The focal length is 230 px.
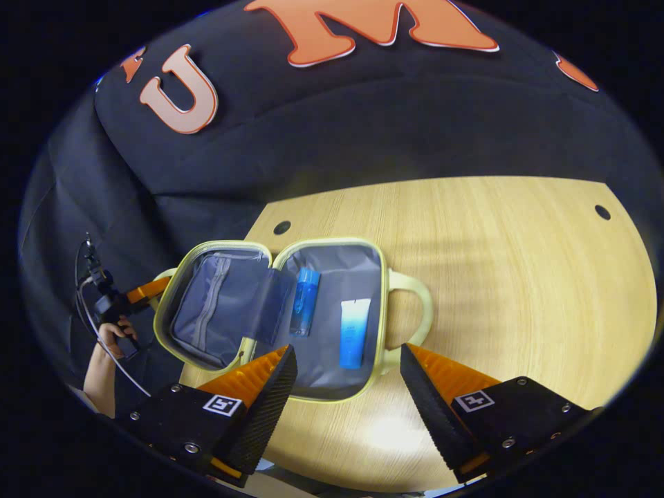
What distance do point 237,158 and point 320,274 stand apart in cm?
40.3

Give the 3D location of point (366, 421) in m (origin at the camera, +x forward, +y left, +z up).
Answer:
(0.228, -0.047, -0.286)

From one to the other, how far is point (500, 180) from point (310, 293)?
0.548m

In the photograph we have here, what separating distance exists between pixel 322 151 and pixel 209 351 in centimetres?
54.2

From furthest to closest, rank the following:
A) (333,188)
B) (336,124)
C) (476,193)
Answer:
(333,188), (476,193), (336,124)

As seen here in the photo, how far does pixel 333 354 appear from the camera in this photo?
307 millimetres

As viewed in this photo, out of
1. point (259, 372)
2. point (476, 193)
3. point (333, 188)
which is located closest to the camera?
point (259, 372)

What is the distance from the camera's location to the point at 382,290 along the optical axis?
288 millimetres

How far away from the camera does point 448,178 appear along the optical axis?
492 mm

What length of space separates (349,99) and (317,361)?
51.8 cm

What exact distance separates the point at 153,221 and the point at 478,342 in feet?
3.286

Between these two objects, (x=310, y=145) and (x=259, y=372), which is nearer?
(x=259, y=372)

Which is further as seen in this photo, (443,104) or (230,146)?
(230,146)

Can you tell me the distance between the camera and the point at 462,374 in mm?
86

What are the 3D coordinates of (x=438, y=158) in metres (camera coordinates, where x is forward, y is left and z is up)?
(0.419, -0.236, 0.232)

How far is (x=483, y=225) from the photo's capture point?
373 millimetres

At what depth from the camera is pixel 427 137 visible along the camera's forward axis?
0.373 meters

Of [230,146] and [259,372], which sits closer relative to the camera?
[259,372]

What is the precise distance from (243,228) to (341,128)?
22.65 inches

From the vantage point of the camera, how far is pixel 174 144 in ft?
1.412

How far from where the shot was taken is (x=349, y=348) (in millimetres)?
285

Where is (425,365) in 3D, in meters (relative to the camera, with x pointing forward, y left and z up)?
(0.104, -0.054, -0.076)

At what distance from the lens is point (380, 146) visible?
1.402 feet
